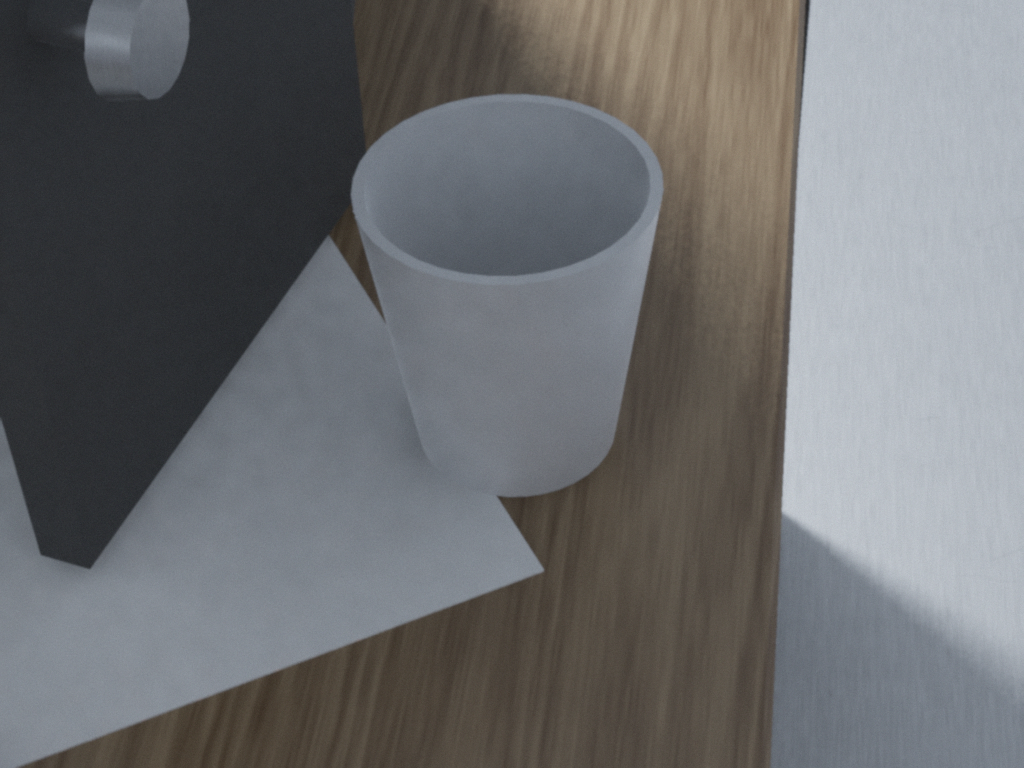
1. What's the distance to the cup from the camera position?
(A) 21.4 cm
(B) 45.5 cm
(C) 10.0 cm
B
2. Guess the length of the cup.
(A) 9.8 cm
(B) 14.7 cm
A
3. How wide is the cup from the gripper's point of view?
(A) 11.3 cm
(B) 34.0 cm
(C) 6.5 cm
(D) 19.6 cm
C
